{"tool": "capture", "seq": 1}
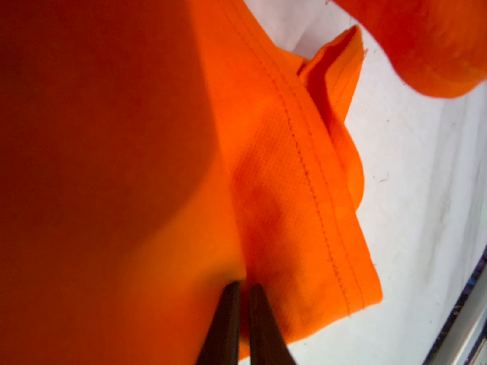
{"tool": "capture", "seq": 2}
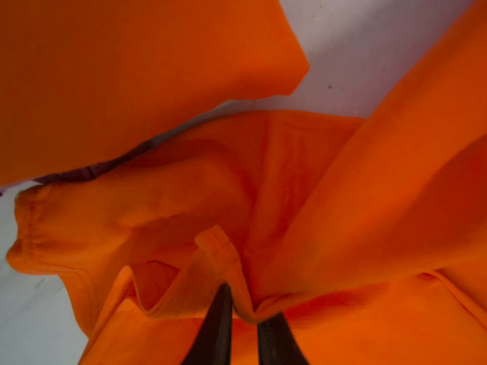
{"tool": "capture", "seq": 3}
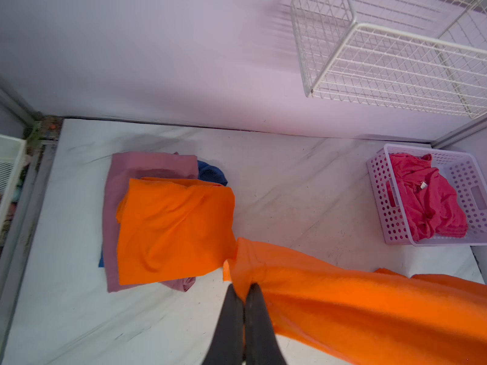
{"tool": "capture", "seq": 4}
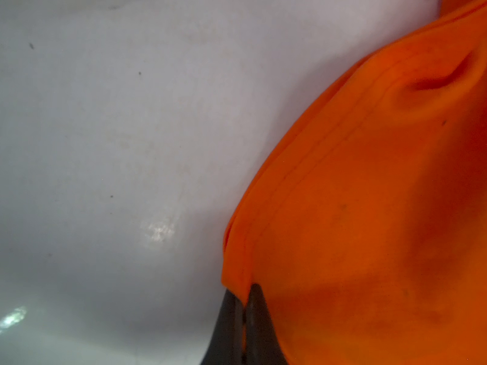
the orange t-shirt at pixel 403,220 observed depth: 0.089 meters
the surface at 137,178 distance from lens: 0.088 meters
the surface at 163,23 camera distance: 0.081 meters
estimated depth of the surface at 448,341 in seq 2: 0.116 meters
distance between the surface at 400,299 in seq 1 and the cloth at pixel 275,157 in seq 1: 0.129 meters
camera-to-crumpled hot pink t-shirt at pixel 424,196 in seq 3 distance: 0.576 meters
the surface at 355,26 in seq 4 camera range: 0.085 meters
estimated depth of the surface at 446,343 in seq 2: 0.117 meters
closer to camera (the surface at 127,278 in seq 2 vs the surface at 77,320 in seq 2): The surface at 127,278 in seq 2
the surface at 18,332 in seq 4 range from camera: 0.092 meters
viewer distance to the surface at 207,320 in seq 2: 0.072 meters
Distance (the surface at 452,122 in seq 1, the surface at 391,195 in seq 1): 0.064 meters
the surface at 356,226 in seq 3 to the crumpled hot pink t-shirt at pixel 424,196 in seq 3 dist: 0.231 meters
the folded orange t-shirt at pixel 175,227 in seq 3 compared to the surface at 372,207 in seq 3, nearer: The folded orange t-shirt at pixel 175,227 in seq 3
